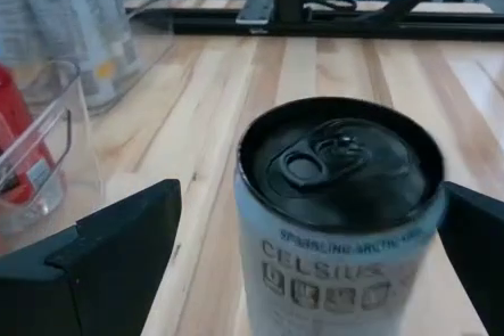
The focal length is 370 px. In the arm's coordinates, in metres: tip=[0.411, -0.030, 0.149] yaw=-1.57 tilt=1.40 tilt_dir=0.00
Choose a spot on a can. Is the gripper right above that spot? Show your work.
Can: pixel (340, 210)
Where the gripper would land: (309, 198)
Offset right in the image ≈ 0.005 m
Offset up in the image ≈ -0.022 m
Image right, in the arm's axes = (cos(yaw), sin(yaw)) = (cos(-1.57), sin(-1.57)) = (0.001, -1.000)
Image up, in the arm's axes = (-sin(yaw), cos(yaw)) = (1.000, 0.001)
Move = offset right × image right + offset up × image up = 0.005 × (0.001, -1.000) + (-0.022) × (1.000, 0.001) = (-0.022, -0.005) m
New position = tip + move = (0.411, -0.030) + (-0.022, -0.005) = (0.389, -0.035) m
Distance to move = √((-0.022)² + (-0.005)²) = 0.023 m
Lined up (within 0.02 m)? 0.023 ≥ 0.02, so no
